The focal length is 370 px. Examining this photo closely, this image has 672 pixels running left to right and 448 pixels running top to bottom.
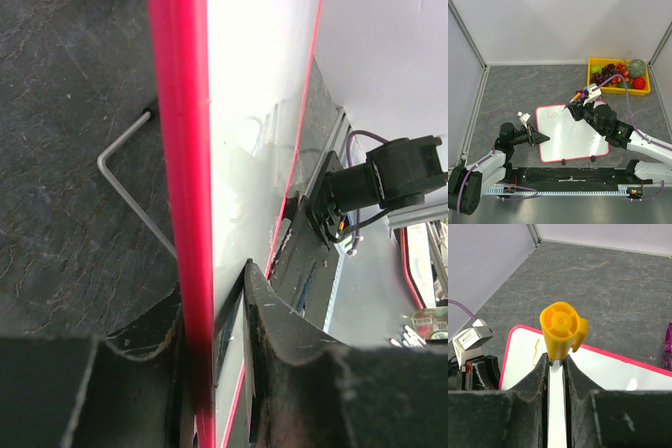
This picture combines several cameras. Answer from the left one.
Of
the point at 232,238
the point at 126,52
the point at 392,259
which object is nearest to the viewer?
the point at 232,238

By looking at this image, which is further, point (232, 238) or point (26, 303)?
point (26, 303)

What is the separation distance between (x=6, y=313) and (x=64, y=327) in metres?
0.03

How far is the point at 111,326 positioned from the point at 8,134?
0.381 feet

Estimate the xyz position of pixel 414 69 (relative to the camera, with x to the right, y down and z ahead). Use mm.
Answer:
(356, -288, 674)

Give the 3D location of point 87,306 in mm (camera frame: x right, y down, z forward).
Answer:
(-75, 45, 200)

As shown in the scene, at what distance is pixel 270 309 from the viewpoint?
95 mm

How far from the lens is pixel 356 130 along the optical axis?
76.7 centimetres

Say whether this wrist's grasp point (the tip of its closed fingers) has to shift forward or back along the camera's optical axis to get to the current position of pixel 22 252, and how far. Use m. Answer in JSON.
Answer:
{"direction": "forward", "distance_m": 0.030}

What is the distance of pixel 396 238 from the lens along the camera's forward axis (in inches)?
34.54

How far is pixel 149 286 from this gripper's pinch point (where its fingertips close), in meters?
0.10

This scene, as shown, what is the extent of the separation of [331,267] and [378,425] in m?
0.49

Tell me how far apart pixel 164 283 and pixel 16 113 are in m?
0.13

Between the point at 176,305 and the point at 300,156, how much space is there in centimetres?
44.3

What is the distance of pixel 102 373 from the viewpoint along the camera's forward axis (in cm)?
3.7

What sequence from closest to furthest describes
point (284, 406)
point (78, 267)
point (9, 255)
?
1. point (284, 406)
2. point (9, 255)
3. point (78, 267)

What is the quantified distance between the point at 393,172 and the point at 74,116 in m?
0.39

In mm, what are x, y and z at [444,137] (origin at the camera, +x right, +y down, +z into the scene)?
(274, -107, 449)

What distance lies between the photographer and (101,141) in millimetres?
233

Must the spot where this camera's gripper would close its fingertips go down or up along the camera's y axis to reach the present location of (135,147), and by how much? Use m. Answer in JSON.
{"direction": "up", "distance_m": 0.074}

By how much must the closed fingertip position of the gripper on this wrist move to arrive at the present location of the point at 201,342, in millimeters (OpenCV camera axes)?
(-4, 8, -64)

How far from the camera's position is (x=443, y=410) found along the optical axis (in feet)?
0.10

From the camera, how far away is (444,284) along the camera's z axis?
4.570 ft

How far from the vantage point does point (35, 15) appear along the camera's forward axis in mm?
216

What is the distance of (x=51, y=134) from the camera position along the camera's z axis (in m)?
0.21

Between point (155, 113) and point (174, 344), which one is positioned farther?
point (155, 113)

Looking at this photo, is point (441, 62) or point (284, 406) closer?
point (284, 406)
